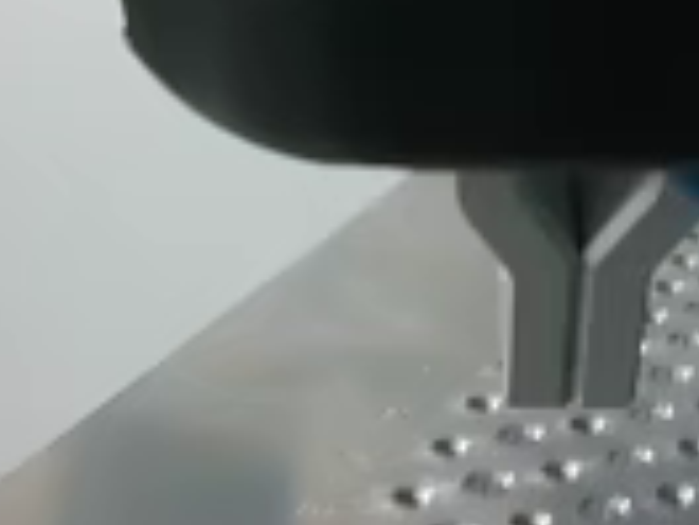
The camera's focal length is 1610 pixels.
Looking through the camera, the spot at 66,182 is about 148.3 centimeters away.
The spot at 18,511 sits 25.3 centimeters from the camera.
Relative to the camera, the spot at 129,352 sits at a depth of 151.9 centimeters.
The spot at 489,458 and the spot at 50,246 differ in depth, and the closer of them is the spot at 489,458.
